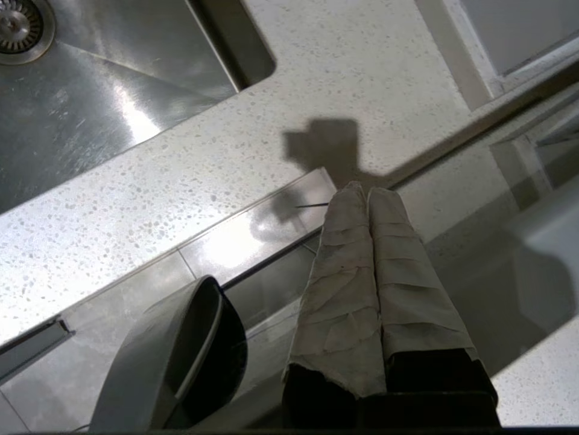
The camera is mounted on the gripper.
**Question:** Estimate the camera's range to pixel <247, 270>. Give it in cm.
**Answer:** approximately 39.6 cm

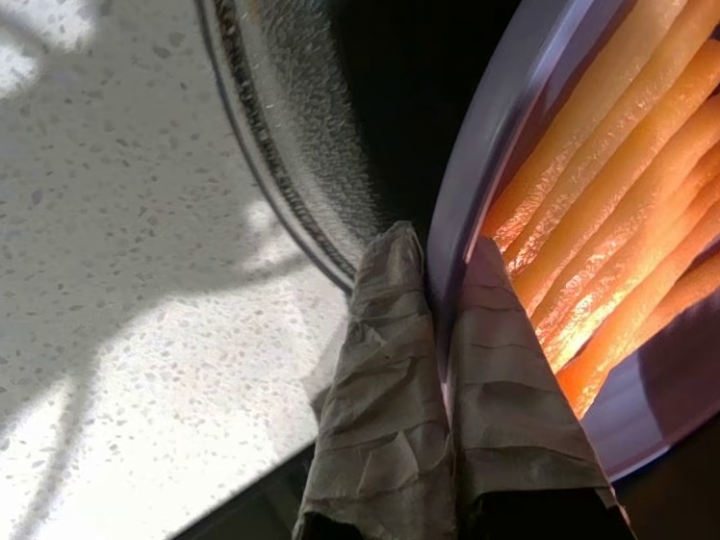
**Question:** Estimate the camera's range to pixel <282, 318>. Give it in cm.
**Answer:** approximately 27.0 cm

